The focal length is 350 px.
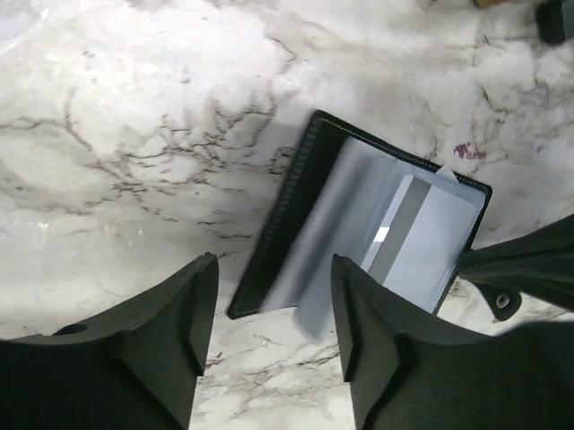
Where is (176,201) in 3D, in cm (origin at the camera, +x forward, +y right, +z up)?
(17.9, -5.8, 0.9)

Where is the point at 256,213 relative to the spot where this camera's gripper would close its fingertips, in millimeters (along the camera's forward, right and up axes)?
(44, -11, 22)

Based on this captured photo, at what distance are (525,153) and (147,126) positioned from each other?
23.4cm

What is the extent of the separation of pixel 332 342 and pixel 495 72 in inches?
7.74

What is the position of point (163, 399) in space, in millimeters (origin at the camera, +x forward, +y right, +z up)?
(87, -31, -45)

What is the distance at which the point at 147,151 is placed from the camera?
169 mm

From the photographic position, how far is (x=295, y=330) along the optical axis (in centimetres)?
22.1

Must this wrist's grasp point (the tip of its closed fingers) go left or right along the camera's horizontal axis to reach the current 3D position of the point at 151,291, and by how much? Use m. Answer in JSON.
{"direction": "left", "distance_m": 0.033}

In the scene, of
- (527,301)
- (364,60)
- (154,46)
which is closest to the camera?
(154,46)

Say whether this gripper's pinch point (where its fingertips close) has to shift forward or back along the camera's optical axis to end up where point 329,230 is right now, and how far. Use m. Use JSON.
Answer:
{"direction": "forward", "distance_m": 0.056}

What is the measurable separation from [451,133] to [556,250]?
87mm

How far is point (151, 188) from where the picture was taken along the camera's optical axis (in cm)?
17.4

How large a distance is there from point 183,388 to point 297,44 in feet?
0.518

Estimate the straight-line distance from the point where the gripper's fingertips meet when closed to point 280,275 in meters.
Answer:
0.059

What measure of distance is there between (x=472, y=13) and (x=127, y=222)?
218 millimetres

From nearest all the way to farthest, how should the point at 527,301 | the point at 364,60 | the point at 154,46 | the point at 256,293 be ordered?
1. the point at 154,46
2. the point at 364,60
3. the point at 256,293
4. the point at 527,301

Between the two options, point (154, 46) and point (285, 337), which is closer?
point (154, 46)

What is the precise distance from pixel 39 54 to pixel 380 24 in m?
0.160

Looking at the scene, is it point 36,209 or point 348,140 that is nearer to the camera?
point 36,209

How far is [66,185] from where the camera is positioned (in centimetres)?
16.3

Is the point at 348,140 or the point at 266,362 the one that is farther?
the point at 266,362

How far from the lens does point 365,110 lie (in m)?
0.193

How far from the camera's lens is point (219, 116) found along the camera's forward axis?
173 millimetres

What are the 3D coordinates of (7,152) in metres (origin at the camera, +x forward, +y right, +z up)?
(0.153, -0.125, 0.029)

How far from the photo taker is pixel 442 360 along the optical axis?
0.046m

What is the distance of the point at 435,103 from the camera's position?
0.668 ft

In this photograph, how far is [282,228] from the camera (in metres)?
0.199
